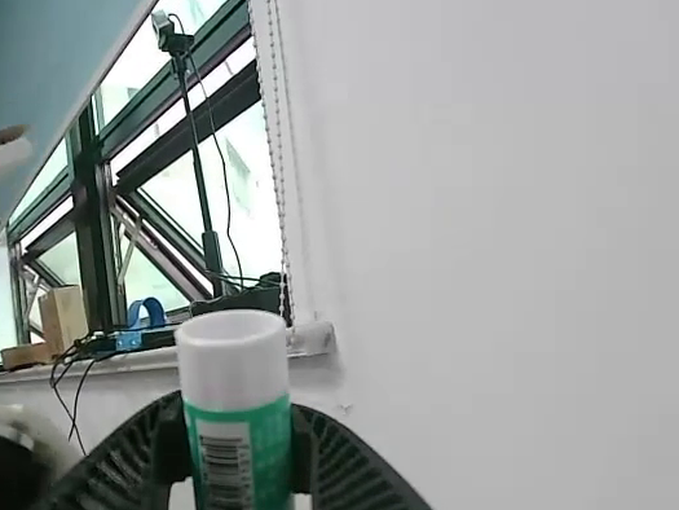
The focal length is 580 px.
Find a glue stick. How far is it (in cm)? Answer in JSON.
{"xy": [232, 354], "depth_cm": 11.1}
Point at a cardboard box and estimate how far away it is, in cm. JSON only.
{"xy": [62, 315], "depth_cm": 129.7}
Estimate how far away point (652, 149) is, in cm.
38.2
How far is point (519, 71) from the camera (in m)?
0.44
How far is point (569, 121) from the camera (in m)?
0.42
